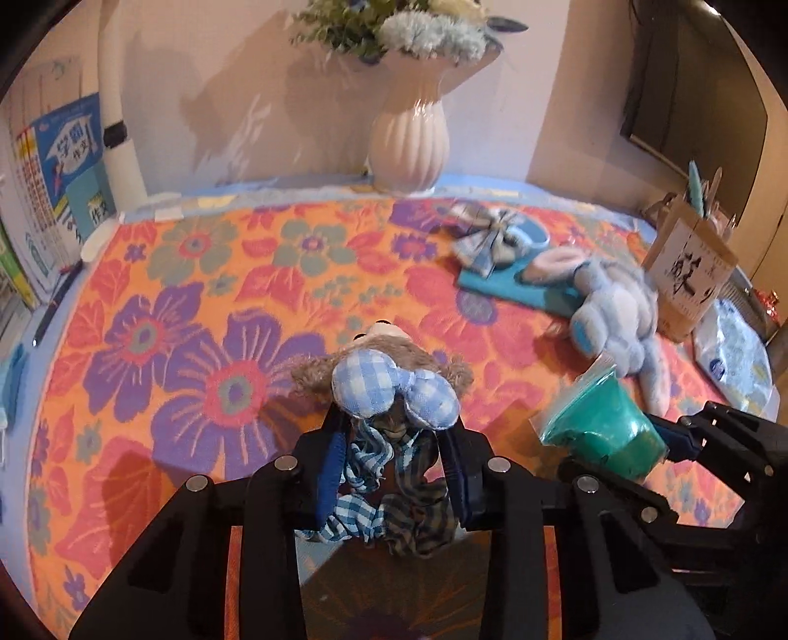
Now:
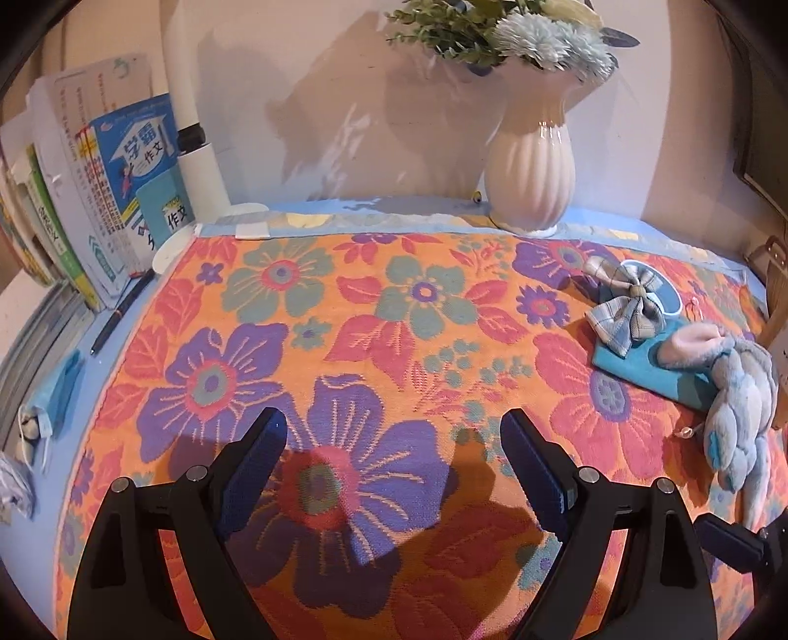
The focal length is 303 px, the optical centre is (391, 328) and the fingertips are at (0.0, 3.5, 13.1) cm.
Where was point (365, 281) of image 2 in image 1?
[264, 241]
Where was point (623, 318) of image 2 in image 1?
[483, 246]
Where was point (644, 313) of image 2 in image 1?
[504, 242]
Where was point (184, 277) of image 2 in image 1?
[114, 259]
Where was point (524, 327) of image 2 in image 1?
[397, 262]
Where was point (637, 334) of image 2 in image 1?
[497, 258]
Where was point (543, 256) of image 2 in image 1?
[418, 210]
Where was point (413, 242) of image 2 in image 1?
[304, 208]
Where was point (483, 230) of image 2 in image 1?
[365, 195]
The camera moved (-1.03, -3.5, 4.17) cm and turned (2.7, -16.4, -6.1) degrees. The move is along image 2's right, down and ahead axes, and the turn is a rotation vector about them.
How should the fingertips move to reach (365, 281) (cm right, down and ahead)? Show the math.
Same point in image 1: (264, 241)
Lens distortion: too large to triangulate
Depth by eye ≈ 21.1 cm
Right of the camera = (x - centre x) · depth / focal length = (365 - 391) · 21.1 / 303 = -1.8 cm
Down from the camera = (y - centre y) · depth / focal length = (281 - 328) · 21.1 / 303 = -3.3 cm
From the fingertips = (right, down, depth) - fingertips = (-1.8, -3.3, 21.1) - (0.0, 3.5, 13.1) = (-1.8, -6.8, 8.0) cm
Would the fingertips close on that exact spot? no
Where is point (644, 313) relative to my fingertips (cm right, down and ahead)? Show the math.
Same point in image 1: (504, 242)
Lens distortion: too large to triangulate
Depth by eye ≈ 14.6 cm
Right of the camera ≈ 16.5 cm
Down from the camera ≈ -1.0 cm
From the fingertips = (right, down, depth) - fingertips = (16.5, -1.0, 14.6) - (0.0, 3.5, 13.1) = (16.5, -4.5, 1.5) cm
Would the fingertips close on that exact spot? no
